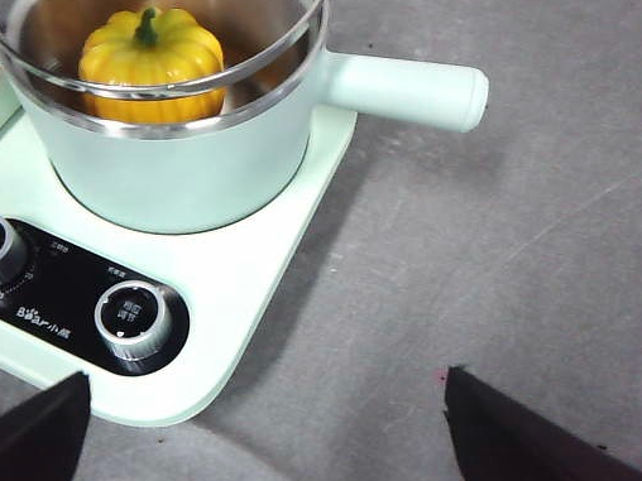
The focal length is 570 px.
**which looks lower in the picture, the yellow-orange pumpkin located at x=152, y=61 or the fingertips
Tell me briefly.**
In the picture, the fingertips appear lower than the yellow-orange pumpkin located at x=152, y=61.

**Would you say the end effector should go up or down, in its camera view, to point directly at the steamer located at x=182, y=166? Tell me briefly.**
Up, as the camera sees it.

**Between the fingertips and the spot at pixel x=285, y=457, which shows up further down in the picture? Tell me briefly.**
The spot at pixel x=285, y=457 is further down in the picture.

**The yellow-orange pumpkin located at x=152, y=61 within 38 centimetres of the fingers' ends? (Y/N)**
Y

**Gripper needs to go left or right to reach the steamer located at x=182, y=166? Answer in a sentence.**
The answer is left.

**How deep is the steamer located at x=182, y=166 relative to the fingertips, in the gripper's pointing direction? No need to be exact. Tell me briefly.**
Roughly 15 centimetres ahead of the tips.

